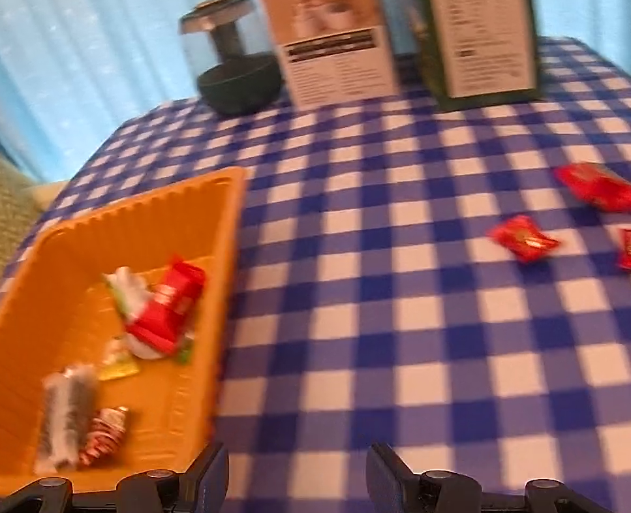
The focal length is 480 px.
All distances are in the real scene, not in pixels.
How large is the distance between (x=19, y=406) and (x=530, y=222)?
16.31 inches

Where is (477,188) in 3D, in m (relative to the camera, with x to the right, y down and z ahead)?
(0.135, -0.060, 0.393)

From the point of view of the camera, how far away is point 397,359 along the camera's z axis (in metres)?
0.287

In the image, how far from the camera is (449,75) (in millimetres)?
485

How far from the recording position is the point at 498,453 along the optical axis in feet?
0.733

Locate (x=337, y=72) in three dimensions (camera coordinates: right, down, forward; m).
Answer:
(0.028, -0.229, 0.578)

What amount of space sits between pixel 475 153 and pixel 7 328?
1.415 feet

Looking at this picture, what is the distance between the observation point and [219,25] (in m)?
0.601

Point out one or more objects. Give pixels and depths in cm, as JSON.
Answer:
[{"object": "tray", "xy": [227, 210], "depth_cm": 34.4}]

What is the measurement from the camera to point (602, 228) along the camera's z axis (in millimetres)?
324

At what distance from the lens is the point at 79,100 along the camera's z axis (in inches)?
45.35

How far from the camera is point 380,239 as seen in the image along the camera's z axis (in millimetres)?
377

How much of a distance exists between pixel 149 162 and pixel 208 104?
0.125 meters

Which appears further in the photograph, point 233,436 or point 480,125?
point 480,125

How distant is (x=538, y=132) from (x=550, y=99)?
0.296 ft

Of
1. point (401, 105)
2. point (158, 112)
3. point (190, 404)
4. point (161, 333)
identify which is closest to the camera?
point (190, 404)

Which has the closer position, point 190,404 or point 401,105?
point 190,404

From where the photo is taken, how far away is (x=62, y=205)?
0.611 meters
